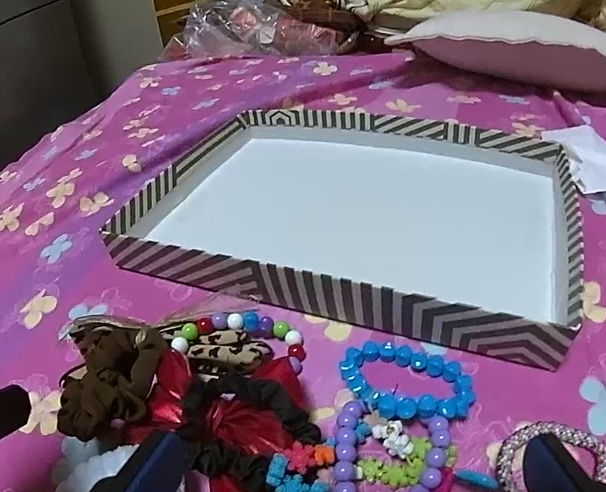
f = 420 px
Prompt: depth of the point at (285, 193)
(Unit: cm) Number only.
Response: 36.5

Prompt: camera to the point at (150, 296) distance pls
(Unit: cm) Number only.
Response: 29.0

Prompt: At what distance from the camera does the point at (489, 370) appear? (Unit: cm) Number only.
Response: 20.1

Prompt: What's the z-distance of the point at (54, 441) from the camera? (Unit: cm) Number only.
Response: 20.3

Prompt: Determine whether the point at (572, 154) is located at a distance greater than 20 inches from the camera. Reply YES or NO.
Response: NO.

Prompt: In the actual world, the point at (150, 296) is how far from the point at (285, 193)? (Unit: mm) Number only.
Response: 146

